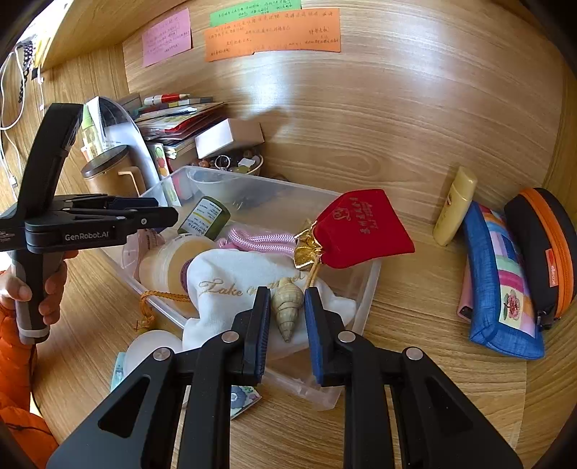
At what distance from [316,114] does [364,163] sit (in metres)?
0.09

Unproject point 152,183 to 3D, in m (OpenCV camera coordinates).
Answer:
(-0.211, -0.088, 0.301)

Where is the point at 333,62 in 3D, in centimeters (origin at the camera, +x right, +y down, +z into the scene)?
(5.8, -21.4, 20.4)

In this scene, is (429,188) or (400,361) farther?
(429,188)

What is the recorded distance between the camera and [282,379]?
88 mm

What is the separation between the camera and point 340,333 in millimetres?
77

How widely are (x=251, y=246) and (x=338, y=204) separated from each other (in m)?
0.10

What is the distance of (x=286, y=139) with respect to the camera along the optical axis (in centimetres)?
30.2

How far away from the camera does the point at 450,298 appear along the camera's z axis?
18.8 cm

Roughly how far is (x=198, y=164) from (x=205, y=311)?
0.817 ft

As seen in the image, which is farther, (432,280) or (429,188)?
(429,188)

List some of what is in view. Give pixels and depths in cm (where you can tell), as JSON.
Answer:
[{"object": "spiral seashell", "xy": [287, 307], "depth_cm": 11.5}, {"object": "white pouch", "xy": [234, 285], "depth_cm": 12.5}, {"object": "yellow tube", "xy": [454, 206], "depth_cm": 20.5}, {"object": "orange-black case", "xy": [548, 249]}, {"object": "blue patchwork case", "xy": [501, 278]}]

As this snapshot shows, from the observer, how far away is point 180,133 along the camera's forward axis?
0.828ft

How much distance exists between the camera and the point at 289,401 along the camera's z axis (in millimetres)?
136

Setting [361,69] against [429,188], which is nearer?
[361,69]

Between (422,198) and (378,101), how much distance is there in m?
0.14

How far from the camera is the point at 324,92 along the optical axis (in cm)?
23.6

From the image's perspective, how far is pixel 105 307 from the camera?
19.0 cm
